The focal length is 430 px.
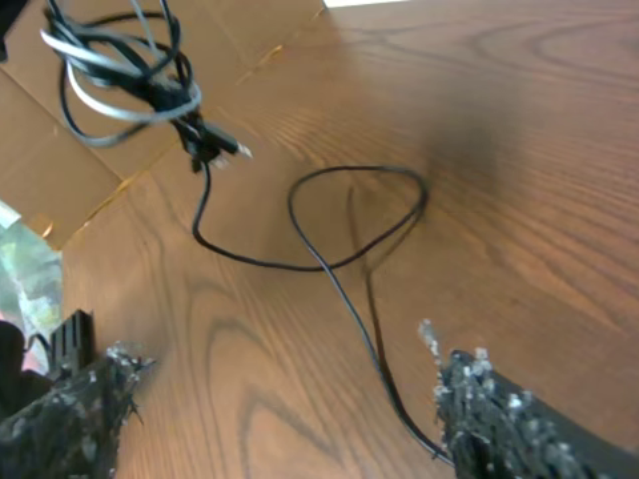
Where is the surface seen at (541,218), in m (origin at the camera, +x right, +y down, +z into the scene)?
(0.167, -0.016, 0.347)

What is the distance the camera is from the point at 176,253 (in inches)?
23.88

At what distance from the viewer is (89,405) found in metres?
0.08

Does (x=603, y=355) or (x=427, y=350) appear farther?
(x=427, y=350)

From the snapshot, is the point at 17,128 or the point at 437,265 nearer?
the point at 437,265

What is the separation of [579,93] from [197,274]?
17.54 inches

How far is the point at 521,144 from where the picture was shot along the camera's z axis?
407 mm

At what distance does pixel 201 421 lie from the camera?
1.263ft

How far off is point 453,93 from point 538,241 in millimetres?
242

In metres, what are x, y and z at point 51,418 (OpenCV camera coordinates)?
(-0.044, 0.029, 0.066)

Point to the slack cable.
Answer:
[344,292]

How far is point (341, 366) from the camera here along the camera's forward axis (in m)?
0.35

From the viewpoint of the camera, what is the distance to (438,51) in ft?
1.93

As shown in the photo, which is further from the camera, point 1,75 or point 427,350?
point 1,75

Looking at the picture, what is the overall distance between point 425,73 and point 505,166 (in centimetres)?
22.8

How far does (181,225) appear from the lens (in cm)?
65.2

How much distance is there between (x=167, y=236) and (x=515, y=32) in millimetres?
538

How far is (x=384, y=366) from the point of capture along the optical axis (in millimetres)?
330
